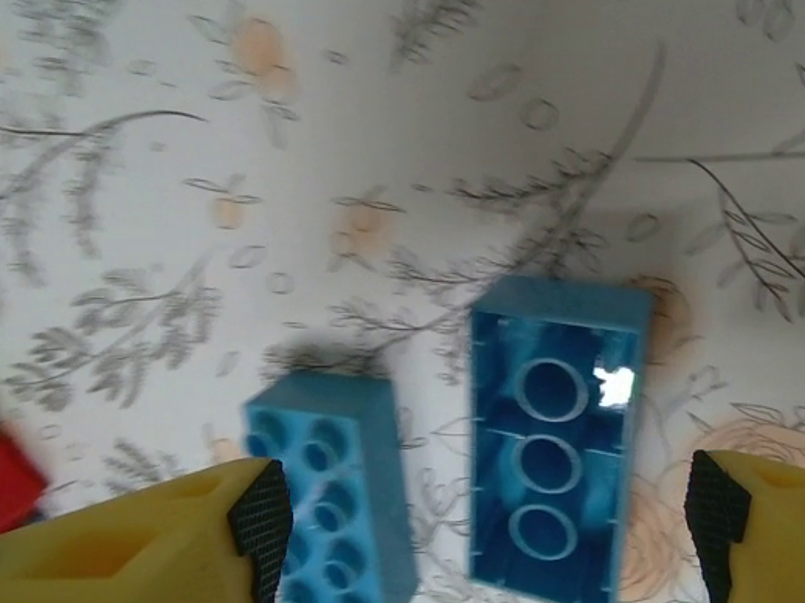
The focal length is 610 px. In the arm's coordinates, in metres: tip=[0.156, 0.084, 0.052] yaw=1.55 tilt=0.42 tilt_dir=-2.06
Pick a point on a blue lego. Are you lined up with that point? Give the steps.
Blue lego: at (557, 344)
Where the gripper would land: (532, 408)
Gap right in the image ≈ 0.004 m
Gap up in the image ≈ 0.012 m
Image right, in the arm's axes = (cos(yaw), sin(yaw)) = (cos(1.55), sin(1.55)) = (0.021, 1.000)
Image up, in the arm's axes = (-sin(yaw), cos(yaw)) = (-1.000, 0.021)
Move = gap right × image right + gap up × image up = 0.004 × (0.021, 1.000) + 0.012 × (-1.000, 0.021) = (-0.012, 0.004) m
Goal = tip + move = (0.156, 0.084) + (-0.012, 0.004) = (0.144, 0.088) m
Length of the move = √((-0.012)² + 0.004²) = 0.013 m
Lined up (within 0.02 m)? 0.013 < 0.02, so yes
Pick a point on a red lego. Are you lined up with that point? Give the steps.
Red lego: at (13, 484)
Where the gripper would land: (532, 408)
Gap right in the image ≈ -0.189 m
Gap up in the image ≈ -0.070 m
Image right, in the arm's axes = (cos(yaw), sin(yaw)) = (cos(1.55), sin(1.55)) = (0.021, 1.000)
Image up, in the arm's axes = (-sin(yaw), cos(yaw)) = (-1.000, 0.021)
Move = gap right × image right + gap up × image up = -0.189 × (0.021, 1.000) + (-0.070) × (-1.000, 0.021) = (0.066, -0.190) m
Goal = tip + move = (0.156, 0.084) + (0.066, -0.190) = (0.222, -0.106) m
Length of the move = √(0.066² + (-0.190)²) = 0.201 m
Lined up (within 0.02 m)? 0.201 ≥ 0.02, so no
